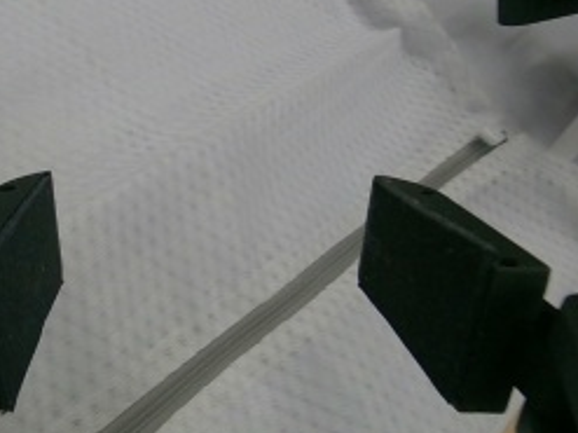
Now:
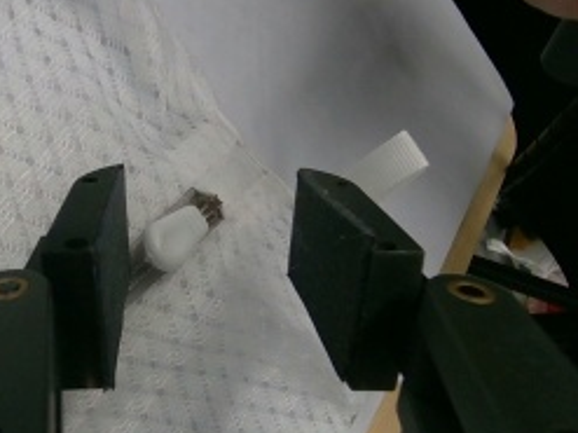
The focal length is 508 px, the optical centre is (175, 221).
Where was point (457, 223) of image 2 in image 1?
out of view
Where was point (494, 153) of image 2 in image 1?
out of view
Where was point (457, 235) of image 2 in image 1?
out of view
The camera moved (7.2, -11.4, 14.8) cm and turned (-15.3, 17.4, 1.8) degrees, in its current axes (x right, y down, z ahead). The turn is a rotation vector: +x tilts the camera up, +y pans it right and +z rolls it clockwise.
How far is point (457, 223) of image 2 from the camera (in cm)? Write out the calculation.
Match in image 1: out of view, so can't triangulate
Depth ≈ 20.9 cm
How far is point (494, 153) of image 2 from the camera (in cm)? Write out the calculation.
Match in image 1: out of view, so can't triangulate
Depth ≈ 24.4 cm
